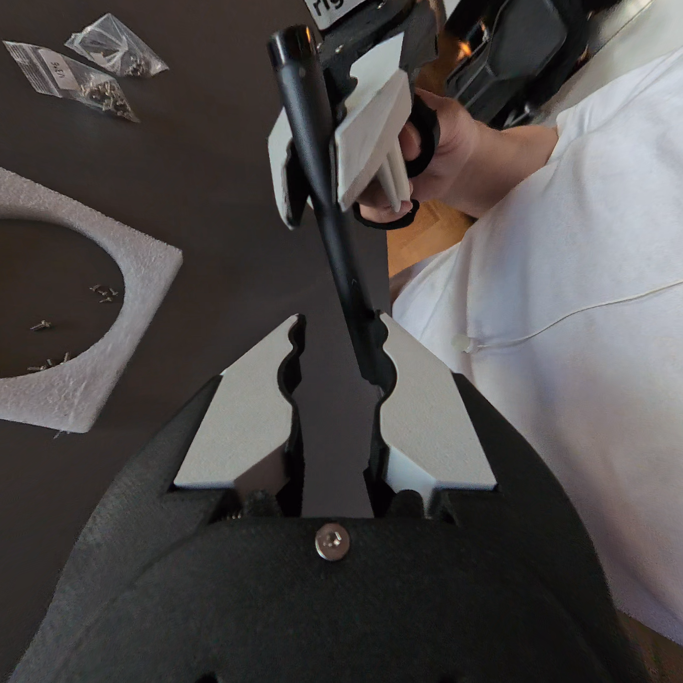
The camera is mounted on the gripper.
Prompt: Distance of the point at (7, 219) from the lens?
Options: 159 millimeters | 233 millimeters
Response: 159 millimeters

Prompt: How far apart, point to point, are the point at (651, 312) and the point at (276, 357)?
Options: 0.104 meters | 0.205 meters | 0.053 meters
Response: 0.205 meters

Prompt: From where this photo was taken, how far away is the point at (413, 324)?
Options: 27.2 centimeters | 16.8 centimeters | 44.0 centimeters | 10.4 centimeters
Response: 27.2 centimeters

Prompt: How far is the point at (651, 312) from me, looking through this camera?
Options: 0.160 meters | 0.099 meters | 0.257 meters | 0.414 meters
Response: 0.160 meters

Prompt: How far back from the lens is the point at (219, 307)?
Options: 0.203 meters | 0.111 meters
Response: 0.203 meters

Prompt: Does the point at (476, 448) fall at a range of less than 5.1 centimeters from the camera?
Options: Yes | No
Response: No

